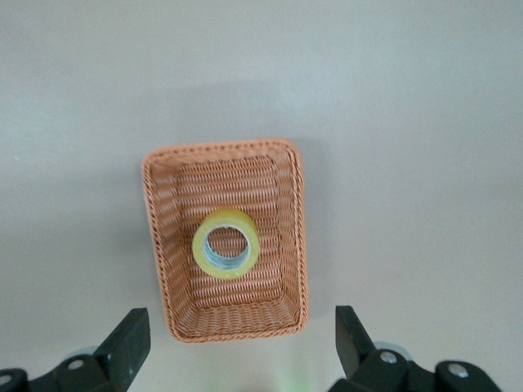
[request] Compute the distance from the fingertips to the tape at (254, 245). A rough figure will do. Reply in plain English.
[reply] Measured from the fingertips, the tape at (254, 245) is 36 centimetres away.
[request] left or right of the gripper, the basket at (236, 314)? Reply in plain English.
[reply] In this image, the basket at (236, 314) sits on the gripper's left.
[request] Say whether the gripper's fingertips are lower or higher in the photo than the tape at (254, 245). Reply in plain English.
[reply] The gripper's fingertips are lower in the photo.
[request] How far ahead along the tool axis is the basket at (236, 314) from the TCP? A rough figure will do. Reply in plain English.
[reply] Looking down the gripper's axis, the fingertips are behind the basket at (236, 314) by 40 centimetres.
